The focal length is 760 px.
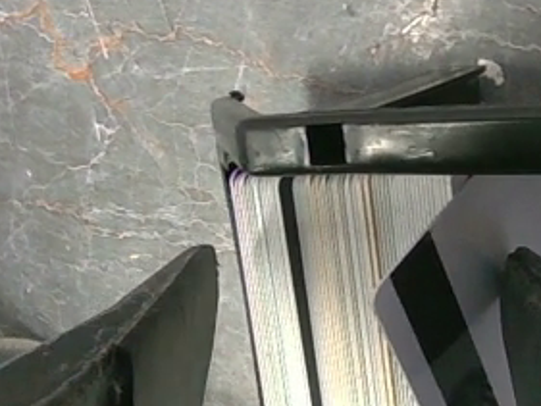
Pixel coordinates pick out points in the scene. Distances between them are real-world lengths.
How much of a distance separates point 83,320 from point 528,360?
196mm

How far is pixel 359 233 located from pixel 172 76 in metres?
0.11

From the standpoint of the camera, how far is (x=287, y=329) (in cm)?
16.4

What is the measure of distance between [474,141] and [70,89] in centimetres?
17.7

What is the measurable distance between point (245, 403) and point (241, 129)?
0.15m

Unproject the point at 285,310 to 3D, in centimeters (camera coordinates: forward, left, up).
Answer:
(16.2, -0.4, -2.3)

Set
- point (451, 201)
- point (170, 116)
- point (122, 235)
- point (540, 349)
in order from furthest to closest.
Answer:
point (122, 235)
point (170, 116)
point (451, 201)
point (540, 349)

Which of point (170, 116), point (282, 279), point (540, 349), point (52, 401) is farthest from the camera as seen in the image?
point (170, 116)

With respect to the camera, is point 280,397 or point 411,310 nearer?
point 411,310

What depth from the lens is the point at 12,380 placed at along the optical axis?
91mm

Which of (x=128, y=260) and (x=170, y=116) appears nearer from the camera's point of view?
(x=170, y=116)

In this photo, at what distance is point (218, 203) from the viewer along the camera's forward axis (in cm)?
23.6

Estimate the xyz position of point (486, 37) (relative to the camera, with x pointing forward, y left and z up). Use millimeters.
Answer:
(180, -53, 41)

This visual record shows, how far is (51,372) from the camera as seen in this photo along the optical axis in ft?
0.30

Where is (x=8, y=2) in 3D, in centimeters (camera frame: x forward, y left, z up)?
(25.9, 8.6, 6.7)

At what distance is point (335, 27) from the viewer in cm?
20.1

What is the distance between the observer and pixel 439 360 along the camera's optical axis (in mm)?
145

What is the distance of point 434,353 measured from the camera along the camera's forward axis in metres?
0.14

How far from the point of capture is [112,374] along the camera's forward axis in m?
0.09

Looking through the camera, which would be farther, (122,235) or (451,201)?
(122,235)

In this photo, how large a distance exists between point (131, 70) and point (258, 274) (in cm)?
10.3

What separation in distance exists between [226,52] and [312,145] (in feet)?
0.35

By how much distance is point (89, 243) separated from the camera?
0.884 ft
